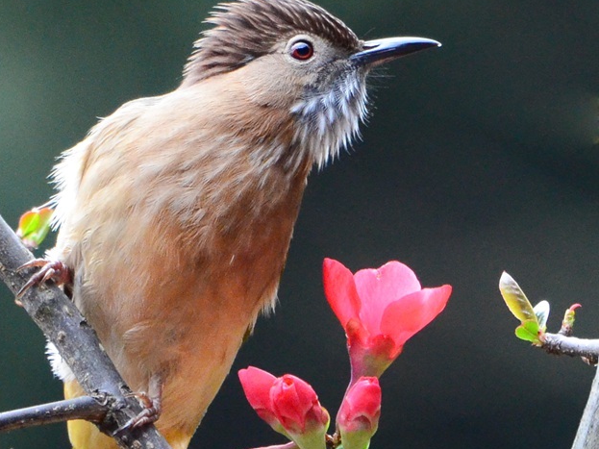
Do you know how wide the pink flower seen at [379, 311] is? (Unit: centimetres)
2.6
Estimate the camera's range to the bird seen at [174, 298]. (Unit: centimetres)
45.2
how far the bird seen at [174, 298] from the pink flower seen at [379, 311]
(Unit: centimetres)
9.3
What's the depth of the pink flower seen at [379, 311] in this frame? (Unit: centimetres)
37.3
